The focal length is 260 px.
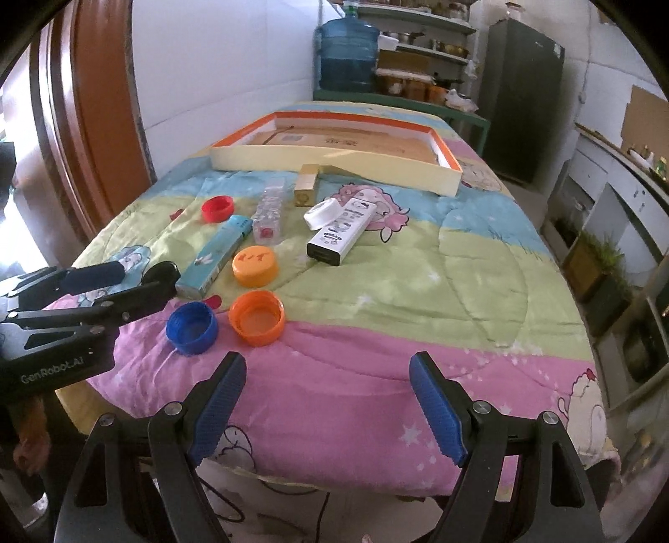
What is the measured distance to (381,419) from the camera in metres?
0.107

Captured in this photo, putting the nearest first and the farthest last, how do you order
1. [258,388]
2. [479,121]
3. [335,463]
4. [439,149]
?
[335,463]
[258,388]
[439,149]
[479,121]

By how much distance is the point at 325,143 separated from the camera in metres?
0.330

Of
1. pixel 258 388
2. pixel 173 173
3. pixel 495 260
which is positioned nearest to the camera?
pixel 258 388

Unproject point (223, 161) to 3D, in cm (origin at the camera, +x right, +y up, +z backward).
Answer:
(-13.1, 15.2, -27.1)

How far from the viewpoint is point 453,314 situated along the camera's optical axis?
149 mm

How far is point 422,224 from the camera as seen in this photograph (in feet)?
0.697

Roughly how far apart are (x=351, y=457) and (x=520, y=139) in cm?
240.7

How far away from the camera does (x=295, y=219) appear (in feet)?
0.691

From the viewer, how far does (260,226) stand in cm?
18.1

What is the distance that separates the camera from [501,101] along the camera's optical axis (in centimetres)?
124.9

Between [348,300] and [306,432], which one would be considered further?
[348,300]

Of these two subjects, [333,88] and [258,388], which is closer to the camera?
[258,388]

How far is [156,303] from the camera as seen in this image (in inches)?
5.15

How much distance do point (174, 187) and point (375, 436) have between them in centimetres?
32.6

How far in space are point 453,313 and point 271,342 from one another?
0.366 feet

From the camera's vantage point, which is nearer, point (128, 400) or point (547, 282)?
point (128, 400)

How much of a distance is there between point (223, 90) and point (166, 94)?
0.161 metres

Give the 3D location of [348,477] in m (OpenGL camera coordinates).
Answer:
(0.008, -0.083, -0.090)

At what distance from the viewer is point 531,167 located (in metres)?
1.559

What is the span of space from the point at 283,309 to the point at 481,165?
42.5 centimetres

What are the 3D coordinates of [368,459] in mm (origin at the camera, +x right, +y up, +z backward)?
(17, -77, -95)

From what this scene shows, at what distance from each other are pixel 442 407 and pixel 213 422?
8.0 centimetres
